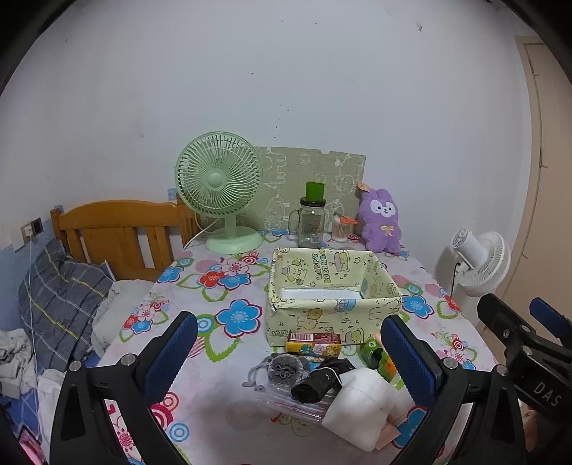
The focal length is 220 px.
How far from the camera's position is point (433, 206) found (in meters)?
0.722

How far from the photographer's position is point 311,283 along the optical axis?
428 millimetres

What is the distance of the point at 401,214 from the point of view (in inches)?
29.06

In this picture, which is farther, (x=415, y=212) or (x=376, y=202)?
(x=415, y=212)

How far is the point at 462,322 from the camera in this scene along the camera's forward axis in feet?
1.127

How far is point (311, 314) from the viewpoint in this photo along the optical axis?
0.923ft

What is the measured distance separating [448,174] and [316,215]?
0.593m

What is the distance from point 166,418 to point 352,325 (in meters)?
0.288

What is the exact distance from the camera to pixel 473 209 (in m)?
0.720

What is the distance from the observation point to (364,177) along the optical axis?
0.683m

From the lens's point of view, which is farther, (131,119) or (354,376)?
(131,119)

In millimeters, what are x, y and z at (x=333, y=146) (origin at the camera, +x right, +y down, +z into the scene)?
(145, -332, 639)

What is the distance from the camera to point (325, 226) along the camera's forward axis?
75.2cm

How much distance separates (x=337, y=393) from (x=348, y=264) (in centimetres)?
24.7

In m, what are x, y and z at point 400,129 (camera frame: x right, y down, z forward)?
(0.384, -0.415, 0.603)

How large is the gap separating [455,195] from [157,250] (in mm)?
1226

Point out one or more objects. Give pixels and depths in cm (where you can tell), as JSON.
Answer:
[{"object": "grey plaid pillow", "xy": [57, 304]}, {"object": "mint green desk fan", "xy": [220, 189], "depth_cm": 47.0}, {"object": "orange wooden headboard", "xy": [118, 233], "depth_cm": 71.2}, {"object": "green cap", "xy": [315, 191], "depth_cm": 57.8}, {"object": "table", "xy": [222, 404], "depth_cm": 22.1}, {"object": "purple plush bunny", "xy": [380, 222], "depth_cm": 62.2}]

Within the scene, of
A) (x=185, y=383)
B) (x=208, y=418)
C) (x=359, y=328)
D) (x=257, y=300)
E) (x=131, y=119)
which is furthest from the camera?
(x=131, y=119)
